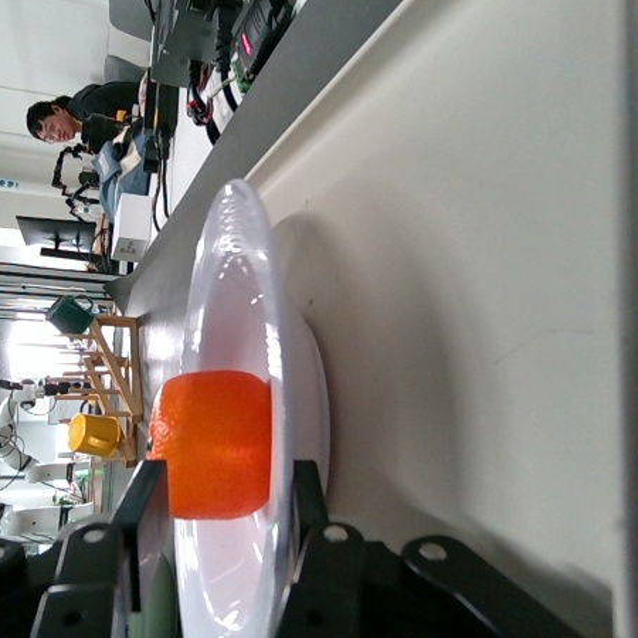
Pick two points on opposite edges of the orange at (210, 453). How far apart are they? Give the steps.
Actual size: about 6.2 cm
Endpoints: (210, 370), (210, 519)
Apparent size = 519 - 370 = 149 px
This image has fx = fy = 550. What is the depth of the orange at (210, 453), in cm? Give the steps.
Distance = focal length * actual size / apparent size = 550 * 6.2 / 149 = 22.9 cm
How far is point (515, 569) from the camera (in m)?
0.12
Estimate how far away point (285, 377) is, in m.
0.16
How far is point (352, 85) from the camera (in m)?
0.21
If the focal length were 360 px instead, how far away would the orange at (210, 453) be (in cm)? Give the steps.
Distance = focal length * actual size / apparent size = 360 * 6.2 / 149 = 15.0 cm
